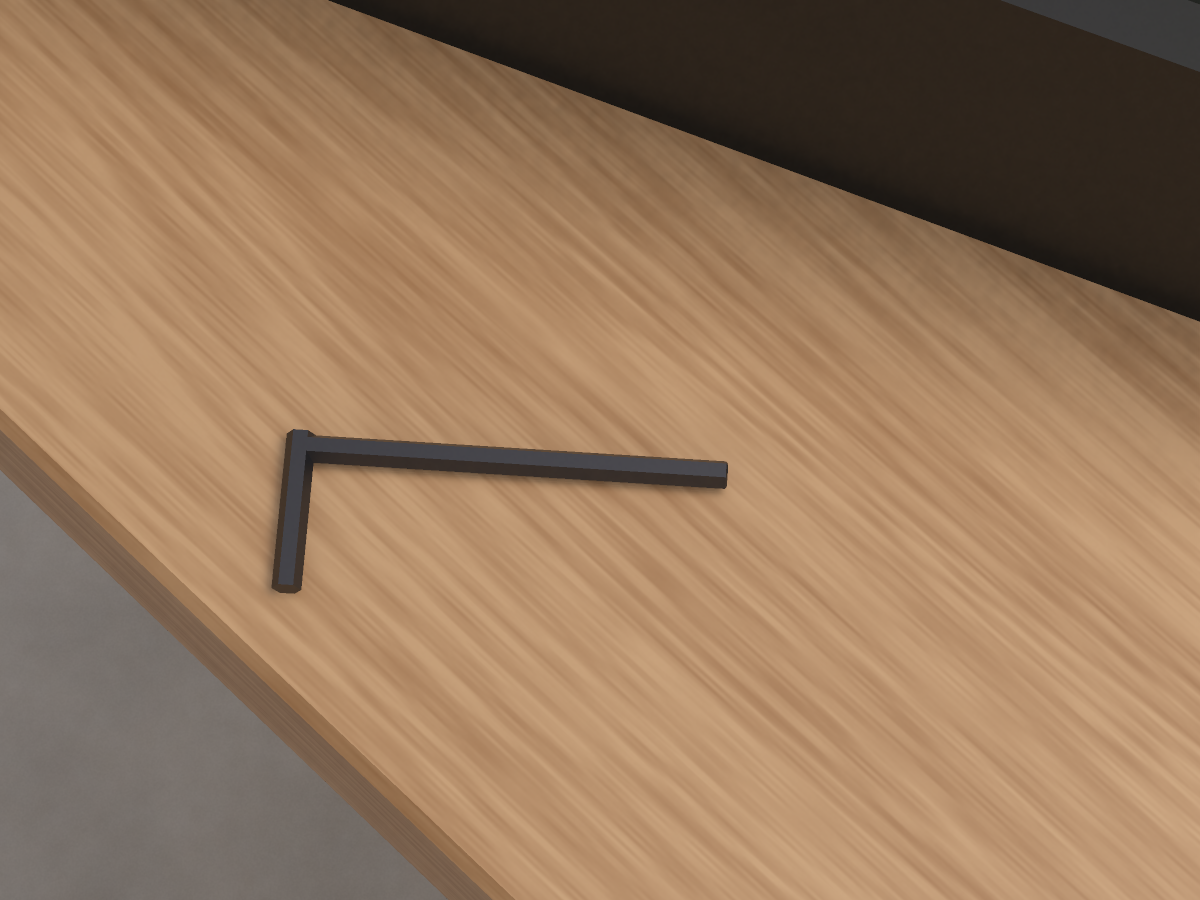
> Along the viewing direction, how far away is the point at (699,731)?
566 mm
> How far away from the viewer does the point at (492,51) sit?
604 mm
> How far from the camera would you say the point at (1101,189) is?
566 mm
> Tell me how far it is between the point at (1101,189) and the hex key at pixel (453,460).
107 mm
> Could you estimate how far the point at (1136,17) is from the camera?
527 mm
